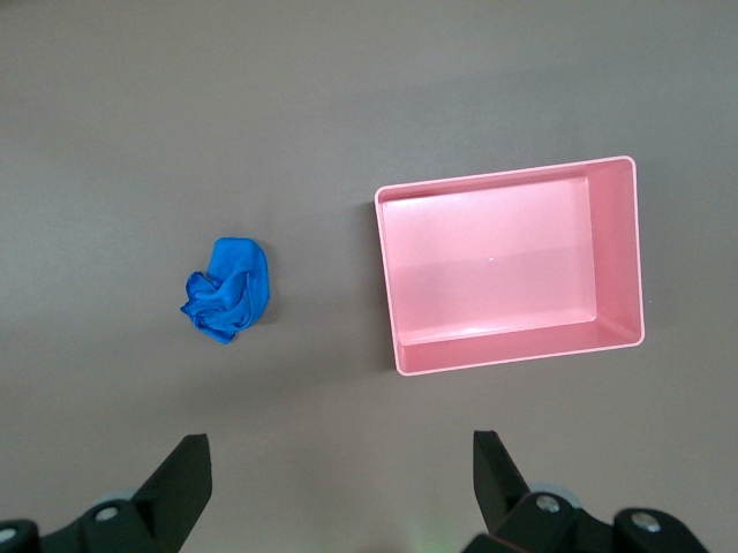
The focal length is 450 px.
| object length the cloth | 5.8 in |
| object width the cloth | 3.8 in |
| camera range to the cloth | 23.8 in |
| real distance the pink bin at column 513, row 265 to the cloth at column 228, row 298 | 16.0 in |
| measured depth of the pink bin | 25.7 in |
